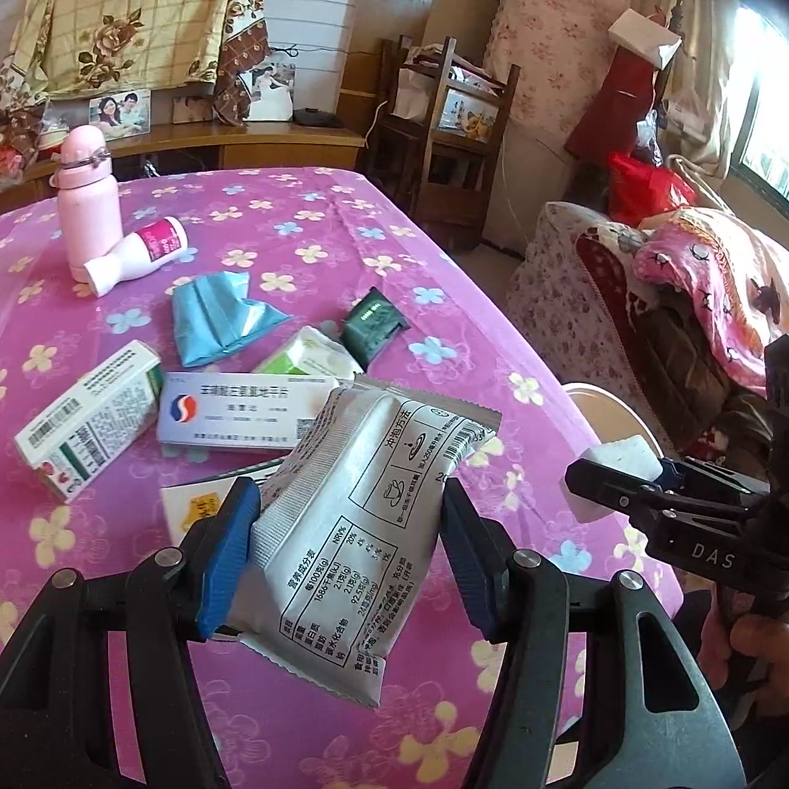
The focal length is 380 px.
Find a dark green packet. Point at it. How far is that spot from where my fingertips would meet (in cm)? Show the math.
Where the fingertips would meet: pixel (346, 494), depth ~ 13.1 cm
Dark green packet: pixel (374, 321), depth ~ 30.2 cm
Ahead = object depth - fingertip depth = 30.2 - 13.1 = 17.1 cm
Right of the fingertips ~ 2.2 cm
Down from the fingertips ~ -9.6 cm
Total distance = sqrt(ahead**2 + right**2 + down**2) = sqrt(17.1**2 + 2.2**2 + (-9.6)**2) = 19.7 cm
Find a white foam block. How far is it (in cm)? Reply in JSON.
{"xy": [630, 456], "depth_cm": 16.6}
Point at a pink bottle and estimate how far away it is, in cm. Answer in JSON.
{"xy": [87, 201], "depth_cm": 25.7}
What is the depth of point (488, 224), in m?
1.539
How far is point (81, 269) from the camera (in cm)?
30.4
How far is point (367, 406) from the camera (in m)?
0.129
